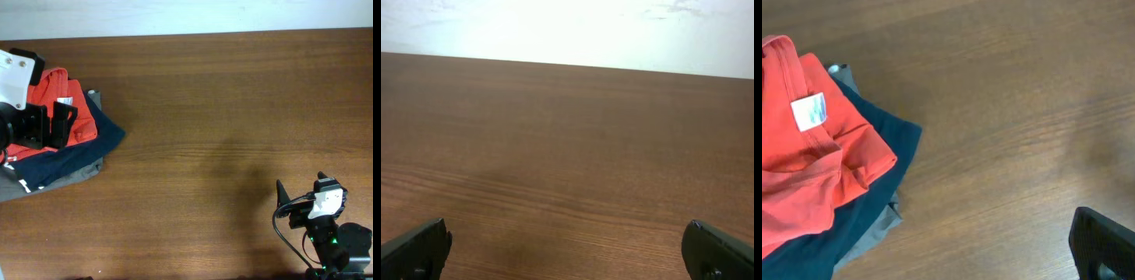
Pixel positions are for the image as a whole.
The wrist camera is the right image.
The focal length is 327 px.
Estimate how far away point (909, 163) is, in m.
0.458
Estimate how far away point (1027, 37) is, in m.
0.555
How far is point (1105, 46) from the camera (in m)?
0.554
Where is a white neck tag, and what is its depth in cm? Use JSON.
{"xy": [810, 112], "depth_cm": 36.0}
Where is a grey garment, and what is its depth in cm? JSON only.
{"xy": [884, 224], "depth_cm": 42.9}
